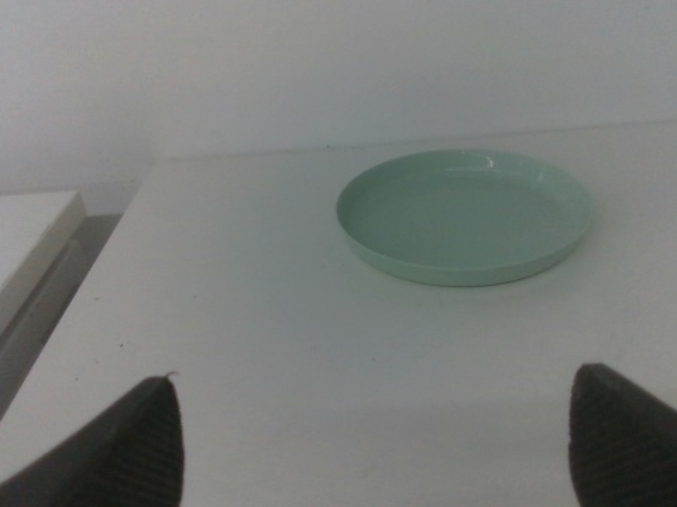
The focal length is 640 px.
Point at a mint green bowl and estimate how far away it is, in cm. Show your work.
Position in the image: (467, 216)
Endpoints: (337, 218), (594, 218)
Size in the image = 594 - 337 = 257 px
True size: about 18.0 cm
Distance from the camera = focal length * true size / size in the image = 640 * 18.0 / 257 = 44.8 cm
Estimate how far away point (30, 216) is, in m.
0.53
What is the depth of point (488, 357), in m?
0.35
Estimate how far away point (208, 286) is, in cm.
43.1
